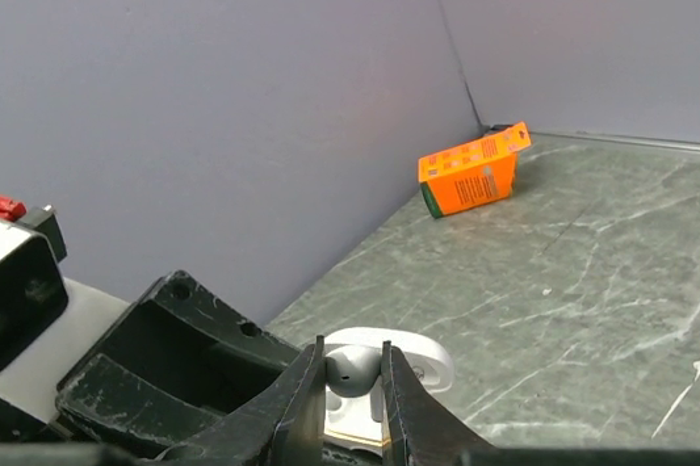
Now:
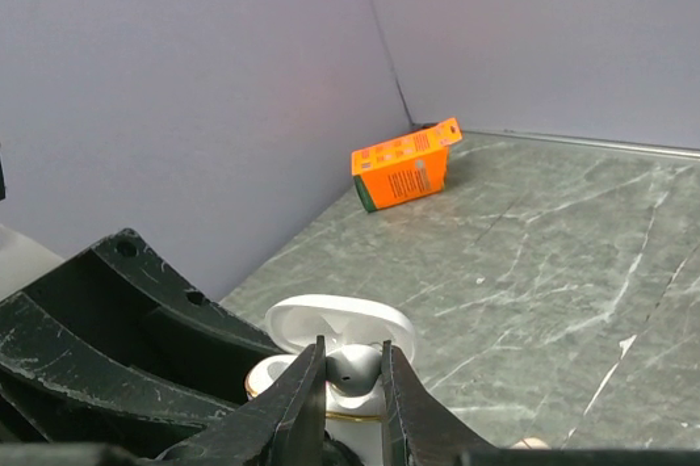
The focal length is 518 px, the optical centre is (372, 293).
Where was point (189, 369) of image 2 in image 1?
hidden
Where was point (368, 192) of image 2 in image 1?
[434, 198]
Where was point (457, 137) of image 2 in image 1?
[526, 143]
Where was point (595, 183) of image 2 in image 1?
[673, 189]
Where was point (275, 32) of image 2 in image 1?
[345, 42]
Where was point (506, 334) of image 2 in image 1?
[572, 348]
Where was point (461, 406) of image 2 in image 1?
[524, 421]
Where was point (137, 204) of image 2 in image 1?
[215, 213]
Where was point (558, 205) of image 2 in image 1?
[632, 213]
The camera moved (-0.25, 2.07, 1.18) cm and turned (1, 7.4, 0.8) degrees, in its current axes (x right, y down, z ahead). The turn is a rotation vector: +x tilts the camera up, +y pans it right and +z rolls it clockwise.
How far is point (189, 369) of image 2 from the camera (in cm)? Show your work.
In image 1: hidden, so can't triangulate
Depth ≈ 20.2 cm
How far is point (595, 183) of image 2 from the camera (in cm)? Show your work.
In image 1: (673, 189)
Lens distortion: small
Corrected for the turn = (673, 189) rotated by (-1, -7.4, -0.8) degrees = (587, 201)
Disparity in y = 201 - 183 = 18 px
Pixels from centre = 201 - 293 = -92 px
Depth = (focal length · move down - pixels from centre · move ahead) / disparity = (518 · 2.07 - (-92) · 1.18) / 18 = (1072.26 - (-108.56)) / 18 = 1180.82 / 18 = 65.6 cm
